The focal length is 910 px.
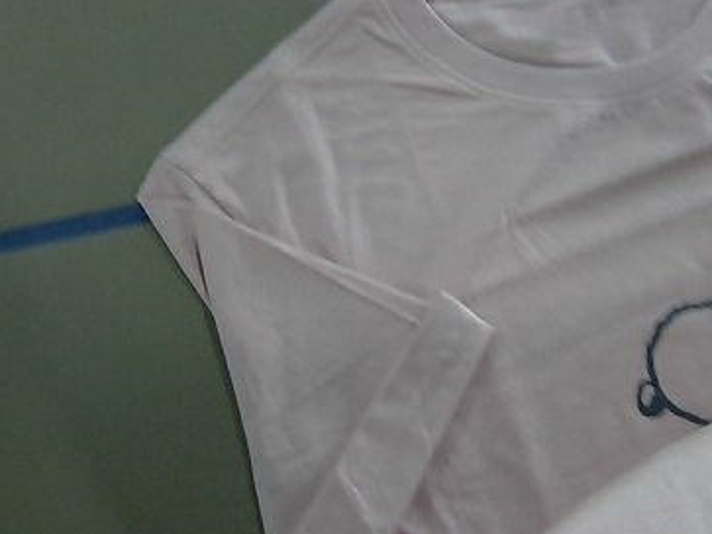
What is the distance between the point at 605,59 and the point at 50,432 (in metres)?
0.306

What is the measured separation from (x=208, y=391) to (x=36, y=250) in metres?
0.102

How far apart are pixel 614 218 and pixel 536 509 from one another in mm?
136

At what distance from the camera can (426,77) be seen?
43.3 cm

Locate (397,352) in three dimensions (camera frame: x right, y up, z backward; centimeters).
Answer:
(1.8, -3.8, -40.3)

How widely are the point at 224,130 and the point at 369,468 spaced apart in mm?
167

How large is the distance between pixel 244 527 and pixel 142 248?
5.17 inches

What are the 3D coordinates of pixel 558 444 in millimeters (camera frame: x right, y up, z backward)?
(88, -77, -395)

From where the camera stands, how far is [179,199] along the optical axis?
417 millimetres

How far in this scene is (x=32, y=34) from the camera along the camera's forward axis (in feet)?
1.434

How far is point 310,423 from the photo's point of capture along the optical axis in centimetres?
39.6

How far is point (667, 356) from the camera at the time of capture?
0.404m

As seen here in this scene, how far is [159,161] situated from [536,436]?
210 millimetres

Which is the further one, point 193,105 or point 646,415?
point 193,105

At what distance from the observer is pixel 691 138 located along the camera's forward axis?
0.426m

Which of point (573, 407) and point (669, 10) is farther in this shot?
point (669, 10)

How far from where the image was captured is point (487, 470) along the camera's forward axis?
0.393 meters

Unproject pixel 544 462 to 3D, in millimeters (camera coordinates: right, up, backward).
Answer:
(82, -85, -393)

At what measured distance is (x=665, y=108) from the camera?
0.429 m

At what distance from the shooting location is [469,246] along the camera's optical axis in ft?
1.361
